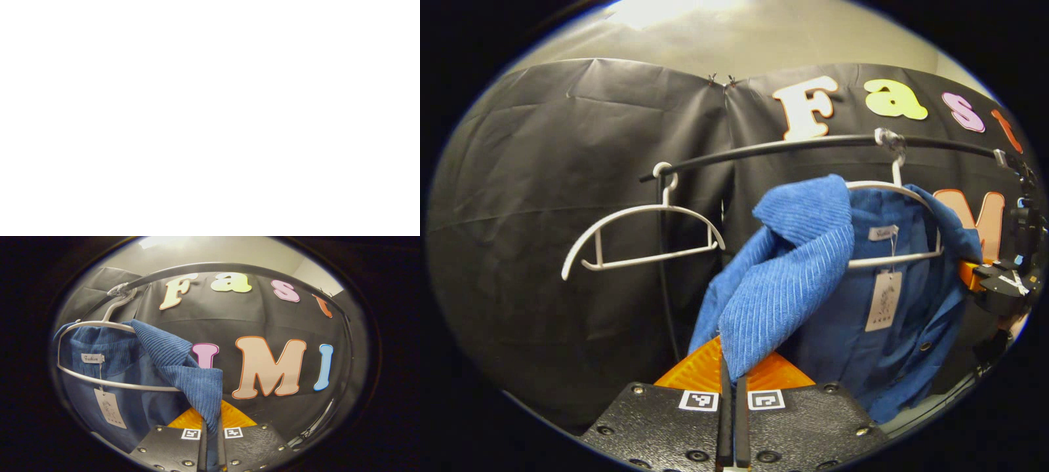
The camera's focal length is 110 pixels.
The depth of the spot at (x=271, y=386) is 393 mm.
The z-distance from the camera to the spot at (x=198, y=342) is 480 mm.
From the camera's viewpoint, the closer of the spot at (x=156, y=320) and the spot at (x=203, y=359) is the spot at (x=203, y=359).
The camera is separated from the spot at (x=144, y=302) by 616 mm.
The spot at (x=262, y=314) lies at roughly 428 mm from the camera.
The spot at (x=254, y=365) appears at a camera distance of 401 mm.
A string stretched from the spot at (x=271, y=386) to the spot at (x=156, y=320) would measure 758 mm.
